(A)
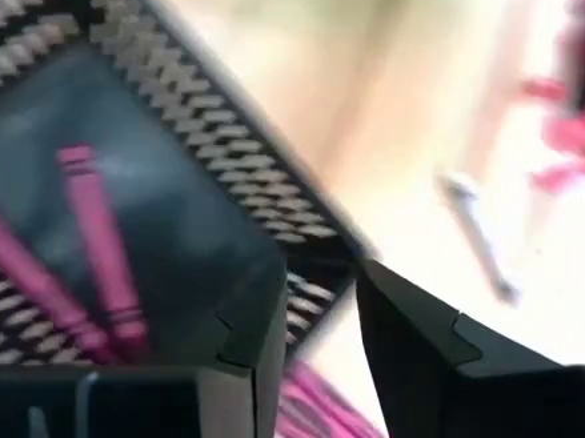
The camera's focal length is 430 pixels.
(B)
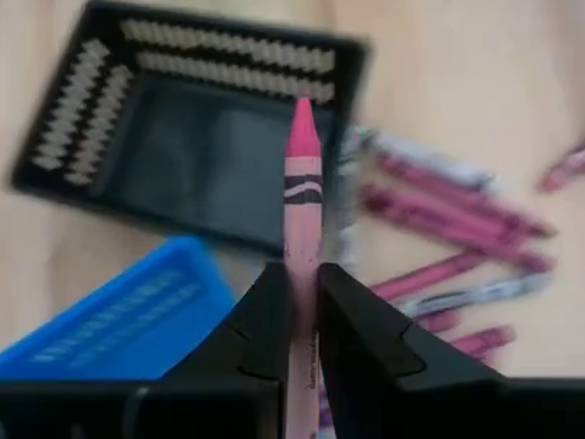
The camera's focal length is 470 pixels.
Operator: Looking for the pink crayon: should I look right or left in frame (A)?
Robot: Left.
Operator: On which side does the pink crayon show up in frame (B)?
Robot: Right.
